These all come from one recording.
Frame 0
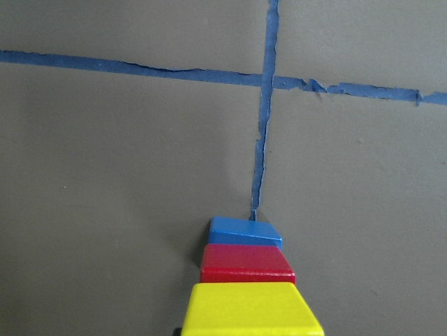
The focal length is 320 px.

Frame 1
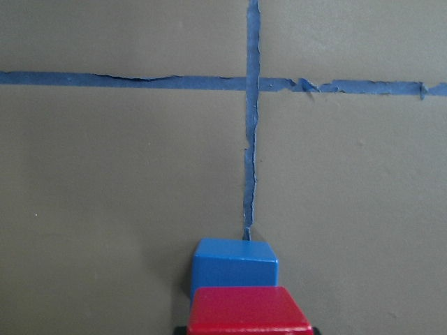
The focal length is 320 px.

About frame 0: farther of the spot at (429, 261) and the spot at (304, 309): the spot at (429, 261)
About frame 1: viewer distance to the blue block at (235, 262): 7.3 in
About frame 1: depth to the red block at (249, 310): 5.8 in
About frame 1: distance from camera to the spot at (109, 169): 9.3 in
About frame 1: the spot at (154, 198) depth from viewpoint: 9.3 in
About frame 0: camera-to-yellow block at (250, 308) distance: 5.5 in
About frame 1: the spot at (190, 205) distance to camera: 9.3 in
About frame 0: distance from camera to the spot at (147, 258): 10.4 in
